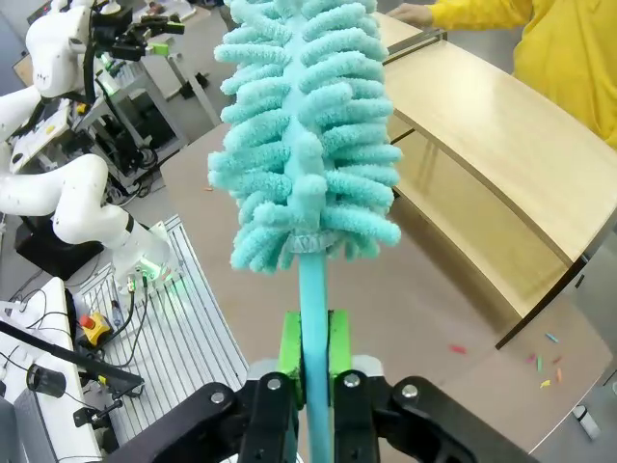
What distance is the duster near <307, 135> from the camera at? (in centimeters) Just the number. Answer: 9.9
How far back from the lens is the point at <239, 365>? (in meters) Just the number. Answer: 0.801
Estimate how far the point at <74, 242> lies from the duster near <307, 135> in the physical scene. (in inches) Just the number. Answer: 33.3
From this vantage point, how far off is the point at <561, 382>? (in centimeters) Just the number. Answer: 47.8
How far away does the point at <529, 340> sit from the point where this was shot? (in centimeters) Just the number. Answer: 53.8
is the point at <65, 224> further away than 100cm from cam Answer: No.
